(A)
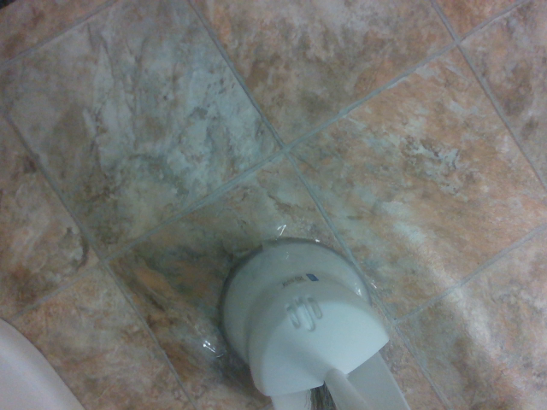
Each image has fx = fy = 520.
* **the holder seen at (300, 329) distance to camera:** 0.319m
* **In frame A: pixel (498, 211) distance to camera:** 0.503m
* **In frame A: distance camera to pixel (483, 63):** 0.501m
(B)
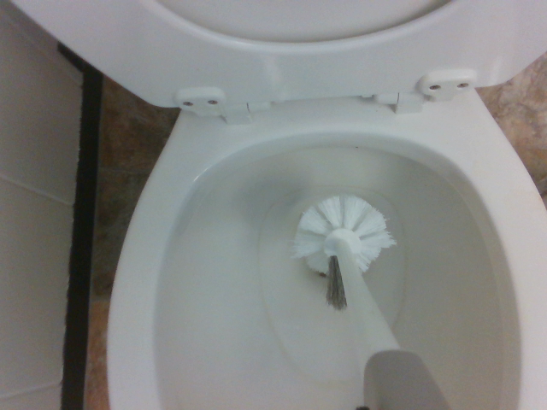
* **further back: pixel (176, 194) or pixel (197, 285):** Pixel (197, 285)
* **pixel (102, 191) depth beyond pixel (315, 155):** 0.266m
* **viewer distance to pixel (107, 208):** 0.788m
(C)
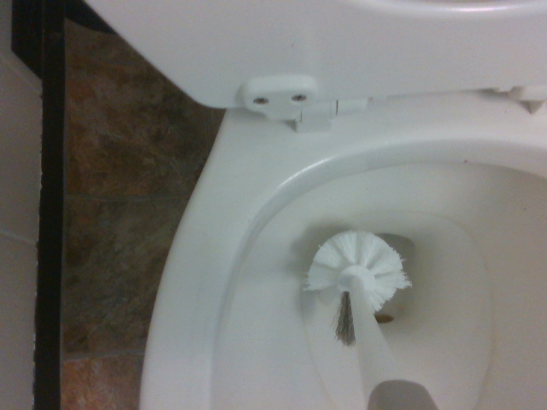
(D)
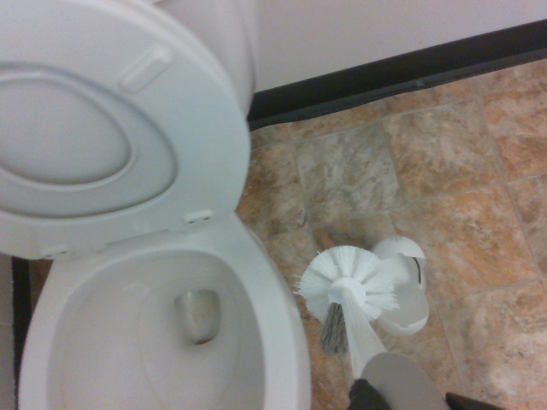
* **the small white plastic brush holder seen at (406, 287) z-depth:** 0.914m
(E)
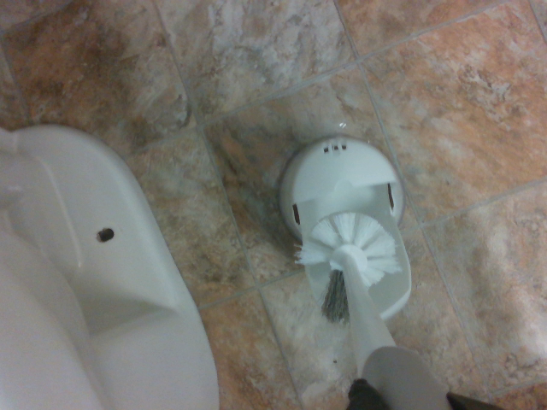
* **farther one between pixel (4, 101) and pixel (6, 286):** Pixel (4, 101)
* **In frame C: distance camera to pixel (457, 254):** 0.490m
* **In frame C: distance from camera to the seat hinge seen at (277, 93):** 0.236m
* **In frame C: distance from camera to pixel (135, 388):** 0.602m
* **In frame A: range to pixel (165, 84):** 0.480m
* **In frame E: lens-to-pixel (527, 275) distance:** 0.563m
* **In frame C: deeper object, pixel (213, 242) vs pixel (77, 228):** Pixel (77, 228)
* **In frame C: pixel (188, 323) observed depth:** 0.281m
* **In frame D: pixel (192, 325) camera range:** 0.938m
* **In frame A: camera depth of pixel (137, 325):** 0.482m
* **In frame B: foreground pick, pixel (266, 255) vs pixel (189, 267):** Pixel (189, 267)
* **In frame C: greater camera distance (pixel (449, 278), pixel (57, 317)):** Pixel (57, 317)
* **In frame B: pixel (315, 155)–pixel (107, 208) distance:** 0.399m
